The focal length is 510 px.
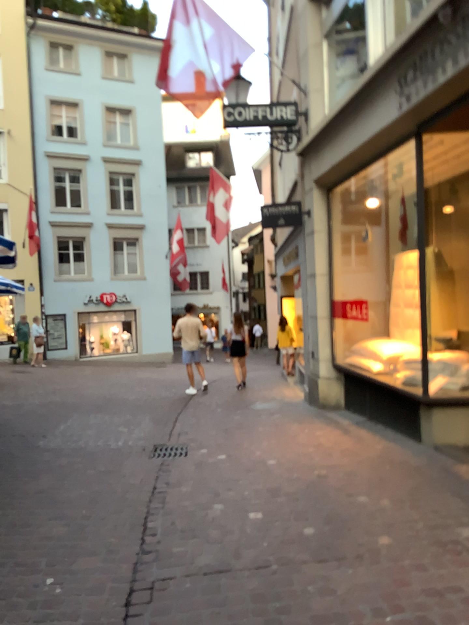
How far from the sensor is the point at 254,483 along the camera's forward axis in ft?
12.8

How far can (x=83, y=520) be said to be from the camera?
3.39 meters

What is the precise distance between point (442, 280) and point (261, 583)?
10.3ft

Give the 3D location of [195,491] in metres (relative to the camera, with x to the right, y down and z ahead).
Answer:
(-0.28, 1.39, 3.85)

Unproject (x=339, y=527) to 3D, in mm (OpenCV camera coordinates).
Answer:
(636, 1330, 3080)

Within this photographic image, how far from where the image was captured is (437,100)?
12.7 feet

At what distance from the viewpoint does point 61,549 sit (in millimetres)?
2992

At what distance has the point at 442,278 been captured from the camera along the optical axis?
4613mm

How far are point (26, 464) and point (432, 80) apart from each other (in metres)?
4.55

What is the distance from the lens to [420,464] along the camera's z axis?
406cm

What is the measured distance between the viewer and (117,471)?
434 cm

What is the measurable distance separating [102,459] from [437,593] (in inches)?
123

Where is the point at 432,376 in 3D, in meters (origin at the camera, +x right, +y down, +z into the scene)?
(1.78, 0.63, 4.61)

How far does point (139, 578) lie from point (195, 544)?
427 mm

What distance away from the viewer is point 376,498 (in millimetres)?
3471

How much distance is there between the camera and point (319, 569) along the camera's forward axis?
2629mm
